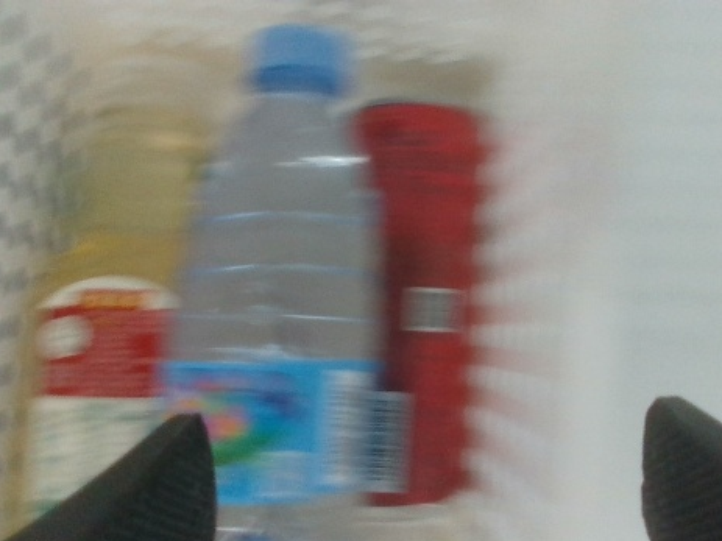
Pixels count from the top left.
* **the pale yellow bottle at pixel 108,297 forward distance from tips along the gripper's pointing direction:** 0.111 m
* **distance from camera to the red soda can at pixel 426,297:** 0.271 m
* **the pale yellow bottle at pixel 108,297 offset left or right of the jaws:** Left 0.101 m
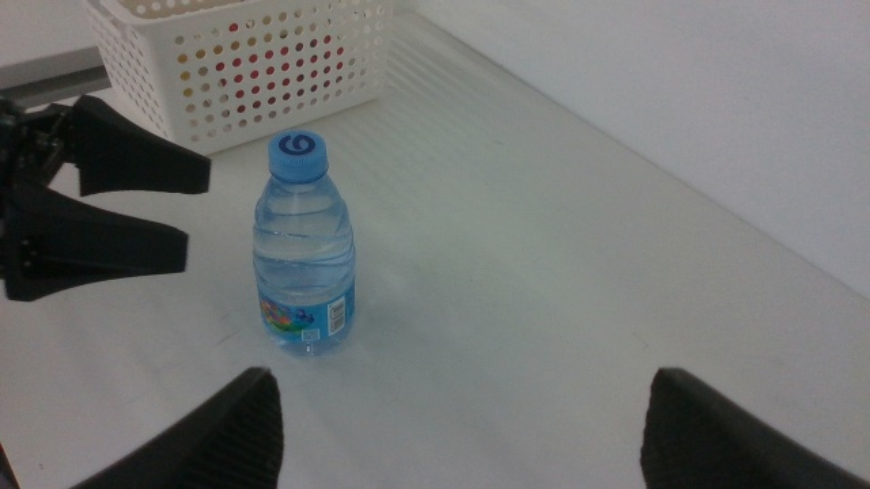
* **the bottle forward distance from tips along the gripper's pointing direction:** 0.239 m
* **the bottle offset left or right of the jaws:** Left 0.084 m
